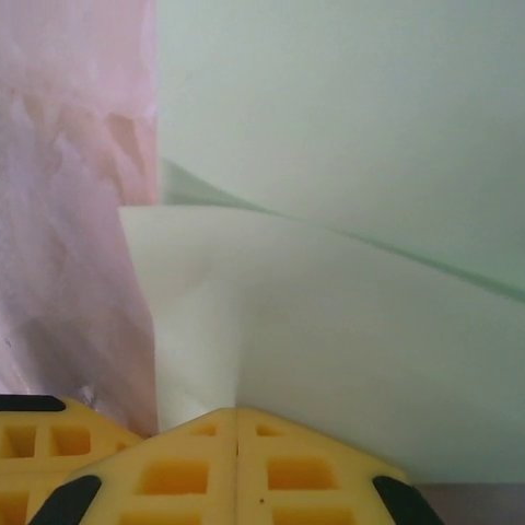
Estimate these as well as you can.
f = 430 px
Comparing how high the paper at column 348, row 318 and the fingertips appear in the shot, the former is higher.
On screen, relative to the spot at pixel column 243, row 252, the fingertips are lower.
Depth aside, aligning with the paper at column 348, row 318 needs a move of 17 millimeters right and 35 millimeters up.
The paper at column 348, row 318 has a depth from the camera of 68 millimeters.
